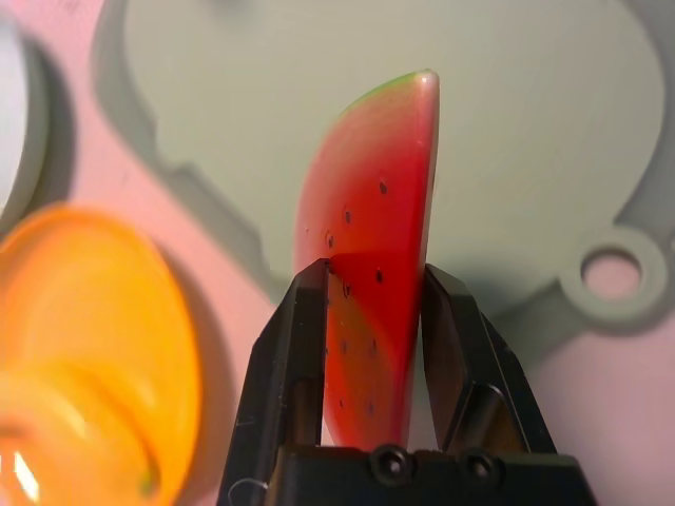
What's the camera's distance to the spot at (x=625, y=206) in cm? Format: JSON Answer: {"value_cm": 15.4}
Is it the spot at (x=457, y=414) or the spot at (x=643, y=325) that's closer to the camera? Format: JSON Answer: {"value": "spot at (x=457, y=414)"}
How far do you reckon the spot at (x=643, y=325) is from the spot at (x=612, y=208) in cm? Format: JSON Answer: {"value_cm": 4.5}
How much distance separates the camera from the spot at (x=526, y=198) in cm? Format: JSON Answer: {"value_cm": 16.8}
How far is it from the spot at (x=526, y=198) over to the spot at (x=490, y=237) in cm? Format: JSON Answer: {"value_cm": 2.1}
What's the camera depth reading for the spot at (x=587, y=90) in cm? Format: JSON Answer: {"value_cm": 16.0}
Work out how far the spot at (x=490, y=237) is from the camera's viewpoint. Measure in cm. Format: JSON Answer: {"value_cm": 17.4}
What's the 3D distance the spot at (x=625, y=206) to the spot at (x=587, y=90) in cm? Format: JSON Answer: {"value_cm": 4.7}
